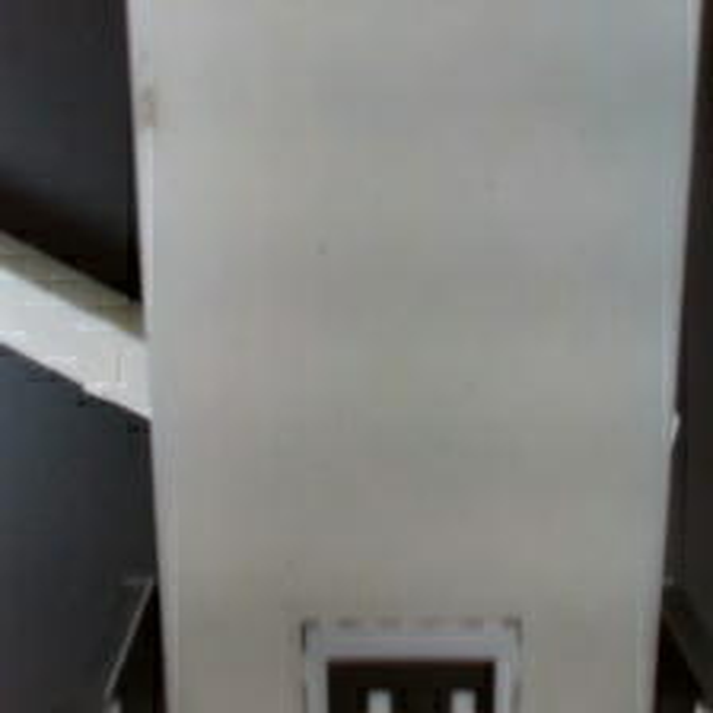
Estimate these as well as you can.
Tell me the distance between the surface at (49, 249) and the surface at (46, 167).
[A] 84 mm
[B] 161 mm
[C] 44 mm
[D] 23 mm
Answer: [D] 23 mm
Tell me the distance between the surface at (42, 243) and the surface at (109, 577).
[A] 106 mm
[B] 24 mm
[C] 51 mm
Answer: [A] 106 mm
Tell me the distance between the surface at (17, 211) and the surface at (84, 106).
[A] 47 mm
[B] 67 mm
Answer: [A] 47 mm
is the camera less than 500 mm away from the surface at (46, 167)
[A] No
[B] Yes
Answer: [B] Yes
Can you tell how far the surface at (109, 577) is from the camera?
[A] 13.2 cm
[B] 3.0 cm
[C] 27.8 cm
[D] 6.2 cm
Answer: [C] 27.8 cm
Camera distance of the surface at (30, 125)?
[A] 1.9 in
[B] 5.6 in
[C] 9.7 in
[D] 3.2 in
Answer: [C] 9.7 in
